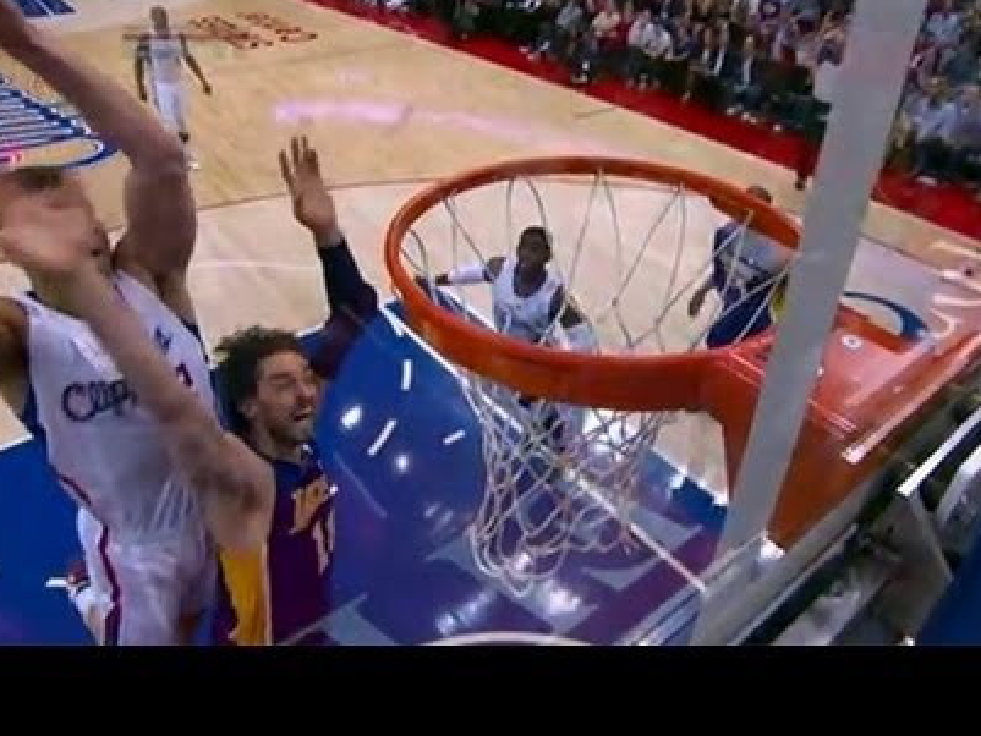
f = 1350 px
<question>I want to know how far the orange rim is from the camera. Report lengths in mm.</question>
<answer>1411 millimeters</answer>
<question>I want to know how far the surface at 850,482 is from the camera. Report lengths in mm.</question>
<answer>1013 millimeters</answer>
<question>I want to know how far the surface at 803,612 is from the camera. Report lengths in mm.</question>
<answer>957 millimeters</answer>
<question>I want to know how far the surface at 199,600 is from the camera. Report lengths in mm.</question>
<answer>1331 millimeters</answer>
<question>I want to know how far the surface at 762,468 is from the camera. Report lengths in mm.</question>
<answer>986 millimeters</answer>
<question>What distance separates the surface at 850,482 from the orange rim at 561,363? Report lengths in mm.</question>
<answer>444 millimeters</answer>
